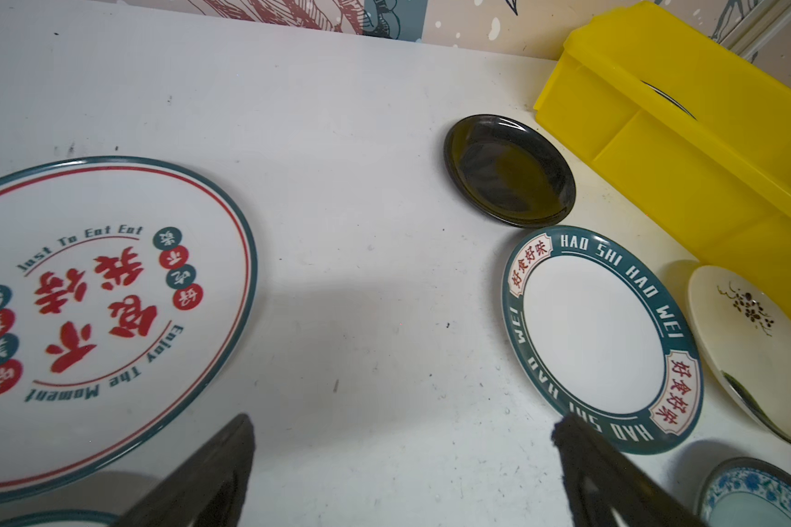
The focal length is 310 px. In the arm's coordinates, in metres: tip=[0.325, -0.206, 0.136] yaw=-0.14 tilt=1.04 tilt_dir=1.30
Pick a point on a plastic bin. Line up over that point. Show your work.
Plastic bin: pixel (680, 140)
Where the gripper would land: (357, 446)
Error right in the image ≈ 0.286 m
Error up in the image ≈ 0.237 m
Image right, in the arm's axes = (cos(yaw), sin(yaw)) = (cos(-0.14), sin(-0.14)) = (0.990, -0.140)
Image up, in the arm's axes = (-sin(yaw), cos(yaw)) = (0.140, 0.990)
Move = error right * image right + error up * image up = 0.286 * (0.990, -0.140) + 0.237 * (0.140, 0.990) = (0.316, 0.195) m
Target = tip + move = (0.325, -0.206) + (0.316, 0.195) = (0.641, -0.011) m
Length of the move = sqrt(0.316^2 + 0.195^2) = 0.371 m
Already lined up (within 0.02 m)? 0.371 >= 0.02, so no
